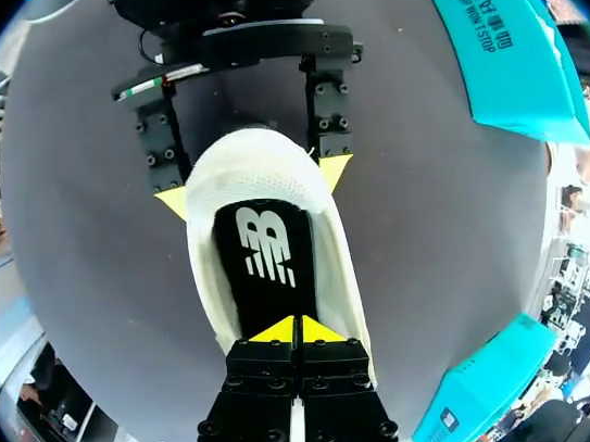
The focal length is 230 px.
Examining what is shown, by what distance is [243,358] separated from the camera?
7.2 centimetres

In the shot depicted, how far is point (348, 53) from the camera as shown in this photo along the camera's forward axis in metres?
0.091

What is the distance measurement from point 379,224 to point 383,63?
0.510ft

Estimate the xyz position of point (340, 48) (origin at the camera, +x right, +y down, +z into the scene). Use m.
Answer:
(0.022, -0.086, 0.088)

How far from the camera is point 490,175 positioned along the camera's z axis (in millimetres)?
212

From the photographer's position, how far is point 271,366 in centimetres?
7.1

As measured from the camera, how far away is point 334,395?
5.7cm

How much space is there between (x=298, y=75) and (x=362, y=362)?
194 millimetres

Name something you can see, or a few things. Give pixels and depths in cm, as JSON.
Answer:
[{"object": "insole", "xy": [263, 253], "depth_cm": 14.2}]

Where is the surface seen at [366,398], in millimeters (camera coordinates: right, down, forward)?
(23, 57, 55)

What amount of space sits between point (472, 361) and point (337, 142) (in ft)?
1.527

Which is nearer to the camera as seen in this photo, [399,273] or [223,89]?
[223,89]

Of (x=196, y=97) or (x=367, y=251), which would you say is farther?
(x=367, y=251)

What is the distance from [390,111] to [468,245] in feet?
0.622

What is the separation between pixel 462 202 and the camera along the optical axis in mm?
210

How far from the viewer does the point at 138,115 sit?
0.091 m

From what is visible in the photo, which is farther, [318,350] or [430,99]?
[430,99]

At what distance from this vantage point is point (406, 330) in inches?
9.09
